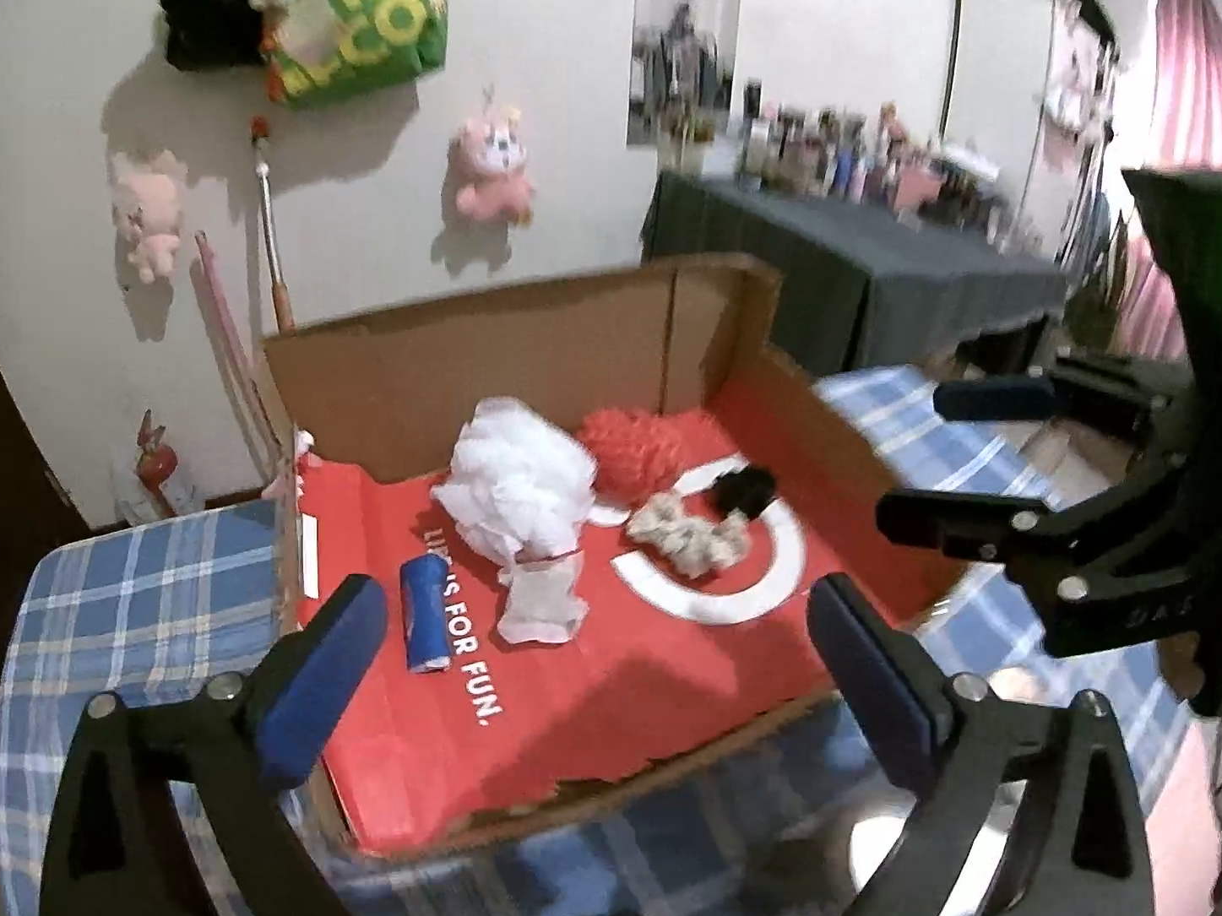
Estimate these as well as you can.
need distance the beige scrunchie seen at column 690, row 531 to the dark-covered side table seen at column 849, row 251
28 inches
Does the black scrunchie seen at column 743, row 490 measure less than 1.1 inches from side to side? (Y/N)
N
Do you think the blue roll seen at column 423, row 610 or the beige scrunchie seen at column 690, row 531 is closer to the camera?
the blue roll
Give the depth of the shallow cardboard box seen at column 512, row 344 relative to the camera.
14 inches
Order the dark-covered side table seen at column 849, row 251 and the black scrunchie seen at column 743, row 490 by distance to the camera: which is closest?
the black scrunchie
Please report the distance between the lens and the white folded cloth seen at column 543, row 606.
11 inches
